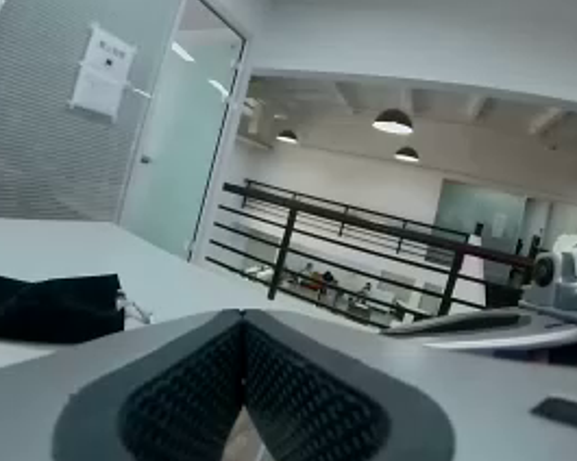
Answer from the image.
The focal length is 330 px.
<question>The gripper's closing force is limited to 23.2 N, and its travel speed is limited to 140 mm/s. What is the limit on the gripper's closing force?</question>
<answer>The gripper's closing force is limited to 23.2 N.</answer>
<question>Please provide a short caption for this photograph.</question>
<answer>Gripper above a table near a railing</answer>
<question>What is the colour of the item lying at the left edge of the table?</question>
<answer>Black</answer>
<question>Depth reading at the point @ (27, 309)?</question>
<answer>0.45 meters</answer>
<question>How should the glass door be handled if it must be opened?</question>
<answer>Gently, by its handle</answer>
